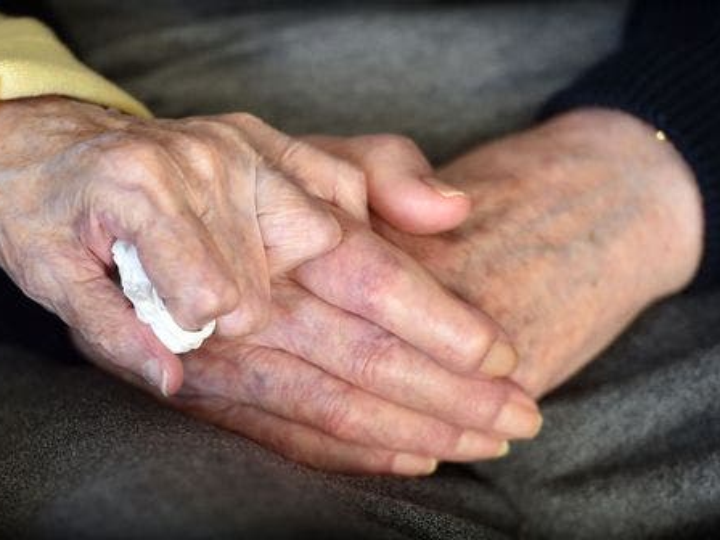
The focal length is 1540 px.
<question>Which would the camera see as farther away: the spot at pixel (544, 299) or the spot at pixel (74, 294)?</question>
<answer>The spot at pixel (544, 299)</answer>
<question>Estimate the true distance between the spot at pixel (544, 299) and the white tissue seen at (153, 302).</question>
<answer>0.178 m</answer>
<question>Depth estimate for the white tissue seen at (153, 302), please.</question>
<answer>0.491 m</answer>
<question>Is the spot at pixel (264, 171) less than 1 m out from the lens? (yes/no)</question>
<answer>Yes</answer>
<question>How far does the camera sit from the spot at pixel (359, 378)?</question>
<answer>0.551 m</answer>
